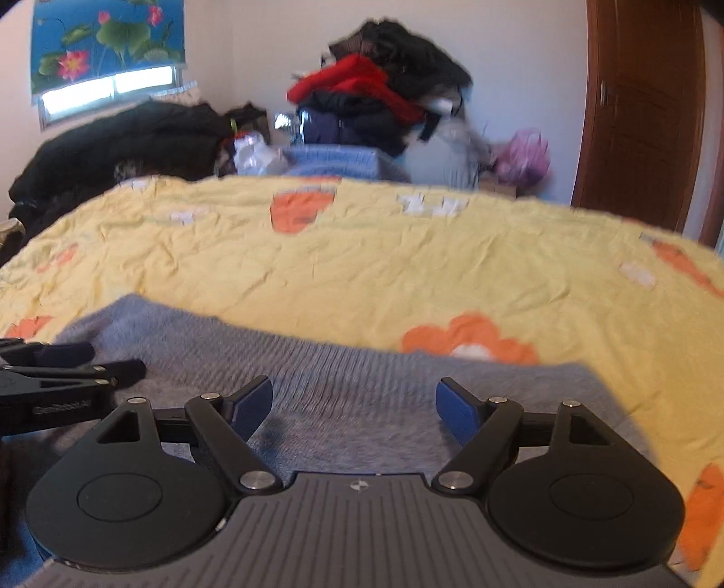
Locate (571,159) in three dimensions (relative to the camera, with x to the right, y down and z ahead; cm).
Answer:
(134.0, -89.5, 167.1)

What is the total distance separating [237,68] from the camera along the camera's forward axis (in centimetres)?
222.8

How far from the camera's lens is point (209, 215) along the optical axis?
1.387 ft

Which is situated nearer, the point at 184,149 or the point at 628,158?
the point at 184,149

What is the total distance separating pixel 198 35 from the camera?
5.865 ft

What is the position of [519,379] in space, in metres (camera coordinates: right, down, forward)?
(0.094, 0.045, 0.178)

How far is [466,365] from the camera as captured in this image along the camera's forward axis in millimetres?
189

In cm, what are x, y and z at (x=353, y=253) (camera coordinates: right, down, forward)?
(-0.4, -4.9, 34.0)

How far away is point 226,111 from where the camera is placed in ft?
7.713

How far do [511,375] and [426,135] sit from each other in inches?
65.42

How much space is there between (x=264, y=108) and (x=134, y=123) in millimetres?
2076

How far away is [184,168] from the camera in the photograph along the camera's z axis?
0.686 metres

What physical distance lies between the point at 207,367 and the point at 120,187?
0.595m

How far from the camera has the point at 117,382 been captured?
0.162 meters

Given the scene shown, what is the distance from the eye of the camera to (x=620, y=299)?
0.259 meters

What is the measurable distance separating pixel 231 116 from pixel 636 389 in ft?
8.947

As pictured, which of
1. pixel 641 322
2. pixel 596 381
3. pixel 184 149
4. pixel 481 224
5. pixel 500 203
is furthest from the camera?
pixel 184 149

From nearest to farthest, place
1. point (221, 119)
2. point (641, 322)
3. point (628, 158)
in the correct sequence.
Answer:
point (641, 322) < point (221, 119) < point (628, 158)

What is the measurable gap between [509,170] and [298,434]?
1845 mm

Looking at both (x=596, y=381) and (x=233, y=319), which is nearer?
(x=596, y=381)

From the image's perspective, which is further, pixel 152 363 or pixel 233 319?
pixel 233 319

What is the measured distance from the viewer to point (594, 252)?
34.0 centimetres

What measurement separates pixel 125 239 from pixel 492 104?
210.5 cm
